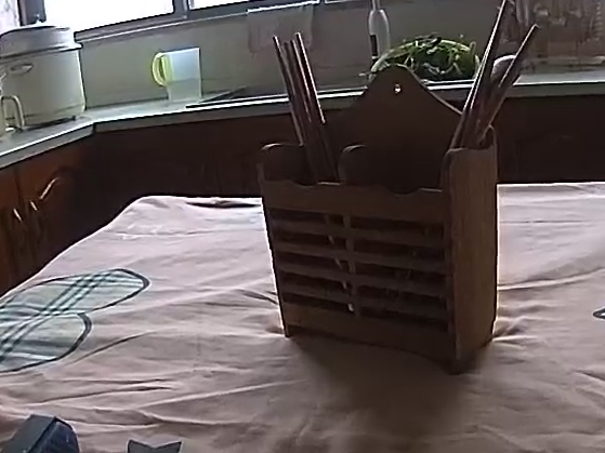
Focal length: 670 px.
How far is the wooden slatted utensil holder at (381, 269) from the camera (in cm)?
46.4
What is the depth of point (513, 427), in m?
0.34
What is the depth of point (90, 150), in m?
1.75
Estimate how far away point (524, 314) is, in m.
0.48
